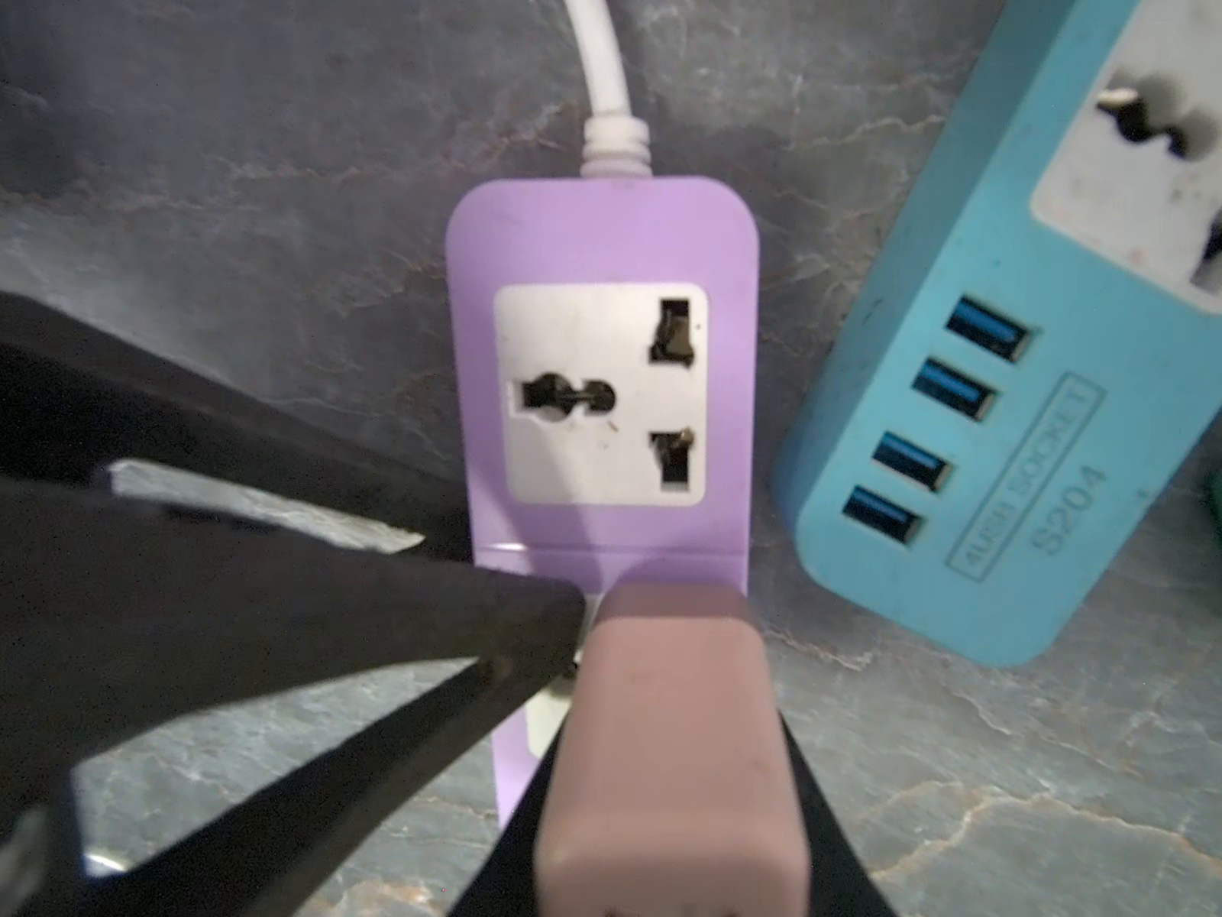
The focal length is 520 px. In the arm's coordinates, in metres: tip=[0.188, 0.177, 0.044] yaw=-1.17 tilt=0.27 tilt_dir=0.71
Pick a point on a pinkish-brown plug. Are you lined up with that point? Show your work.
Pinkish-brown plug: pixel (672, 730)
Going straight down, the gripper lands at: (671, 632)
Offset right in the picture ≈ 0.005 m
Offset up in the picture ≈ 0.026 m (measured parallel to the ground, though from here the point appears below the landing spot)
Picture right, in the arm's axes = (cos(yaw), sin(yaw)) = (cos(-1.17), sin(-1.17)) = (0.390, -0.921)
Picture up, in the arm's axes = (-sin(yaw), cos(yaw)) = (0.921, 0.390)
Move = offset right * picture right + offset up * picture up = 0.005 * (0.390, -0.921) + 0.026 * (0.921, 0.390) = (0.026, 0.006) m
Target = tip + move = (0.188, 0.177) + (0.026, 0.006) = (0.214, 0.183) m
Length of the move = sqrt(0.026^2 + 0.006^2) = 0.027 m
Lined up (within 0.02 m)? 0.027 >= 0.02, so no
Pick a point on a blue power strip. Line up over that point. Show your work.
Blue power strip: pixel (1037, 398)
Going straight down, the gripper lands at: (671, 632)
Offset right in the picture ≈ 0.059 m
Offset up in the picture ≈ 0.059 m
Picture right, in the arm's axes = (cos(yaw), sin(yaw)) = (cos(-1.17), sin(-1.17)) = (0.390, -0.921)
Picture up, in the arm's axes = (-sin(yaw), cos(yaw)) = (0.921, 0.390)
Move = offset right * picture right + offset up * picture up = 0.059 * (0.390, -0.921) + 0.059 * (0.921, 0.390) = (0.077, -0.031) m
Target = tip + move = (0.188, 0.177) + (0.077, -0.031) = (0.265, 0.146) m
Length of the move = sqrt(0.077^2 + (-0.031)^2) = 0.083 m
Lined up already (within 0.02 m)? 0.083 >= 0.02, so no
